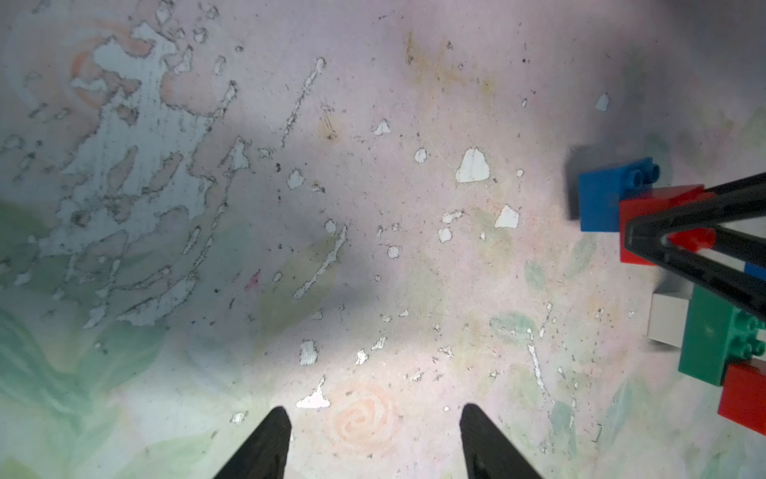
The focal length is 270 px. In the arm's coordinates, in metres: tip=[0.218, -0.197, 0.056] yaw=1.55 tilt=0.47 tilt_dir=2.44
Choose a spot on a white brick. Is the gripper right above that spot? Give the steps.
White brick: at (667, 324)
Spot straight below the gripper: (348, 352)
Error right in the image ~ 0.239 m
Error up in the image ~ -0.008 m, after correcting for the viewing angle (in raw pixels, the point is above the landing spot)
Image right, in the arm's axes = (cos(yaw), sin(yaw)) = (cos(1.55), sin(1.55)) = (0.021, 1.000)
Image up, in the arm's axes = (-sin(yaw), cos(yaw)) = (-1.000, 0.021)
Move = error right * image right + error up * image up = 0.239 * (0.021, 1.000) + (-0.008) * (-1.000, 0.021) = (0.013, 0.239) m
Goal = tip + move = (0.218, -0.197) + (0.013, 0.239) = (0.231, 0.042) m
Length of the move = sqrt(0.013**2 + 0.239**2) = 0.239 m
Lined up (within 0.02 m)? 0.239 >= 0.02, so no
